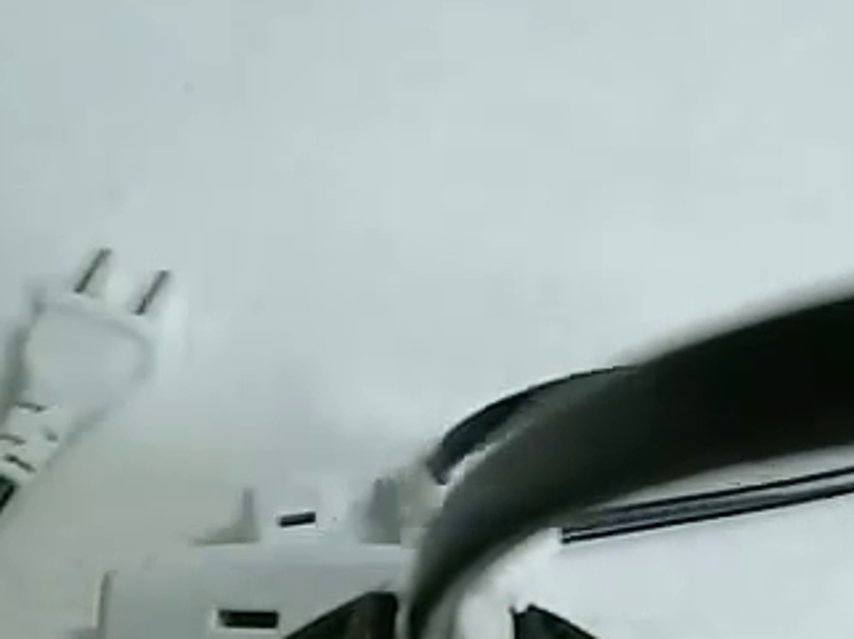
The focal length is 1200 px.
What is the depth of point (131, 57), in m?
0.256
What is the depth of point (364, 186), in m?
0.251
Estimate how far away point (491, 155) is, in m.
0.255
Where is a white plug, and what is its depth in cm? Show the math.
Location: (94, 351)
Edge pixels: (23, 354), (134, 391)
Apparent size = √((134 − 23)² + (391 − 354)²) = 117 px
Physical size ≈ 2.3 cm
Depth = focal length × physical size / apparent size = 1200 × 2.3 / 117 = 23.6 cm
